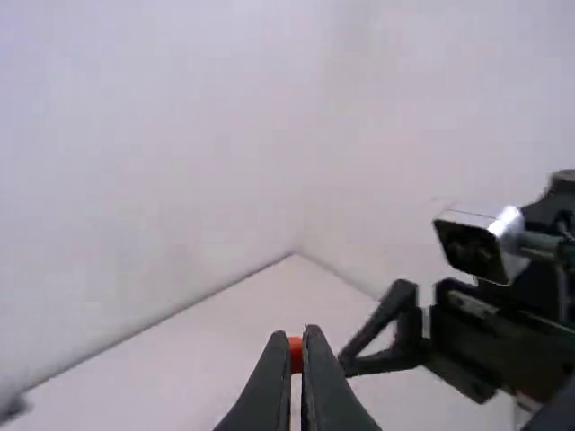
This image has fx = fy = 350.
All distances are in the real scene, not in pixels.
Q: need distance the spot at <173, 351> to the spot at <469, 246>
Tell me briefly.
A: Straight-line distance, the spot at <173, 351> to the spot at <469, 246>: 58.8cm.
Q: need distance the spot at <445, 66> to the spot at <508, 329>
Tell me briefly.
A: Straight-line distance, the spot at <445, 66> to the spot at <508, 329>: 78.3cm.
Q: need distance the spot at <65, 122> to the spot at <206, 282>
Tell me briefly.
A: Straight-line distance, the spot at <65, 122> to the spot at <206, 282>: 46.8cm.
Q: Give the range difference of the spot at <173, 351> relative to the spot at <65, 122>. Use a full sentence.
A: From the viewpoint, the spot at <173, 351> is farther than the spot at <65, 122> by approximately 22.8cm.
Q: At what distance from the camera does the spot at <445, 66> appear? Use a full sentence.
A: Along the camera's viewing axis, the spot at <445, 66> is 81.7cm out.
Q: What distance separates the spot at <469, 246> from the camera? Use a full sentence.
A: The spot at <469, 246> has a depth from the camera of 19.6cm.
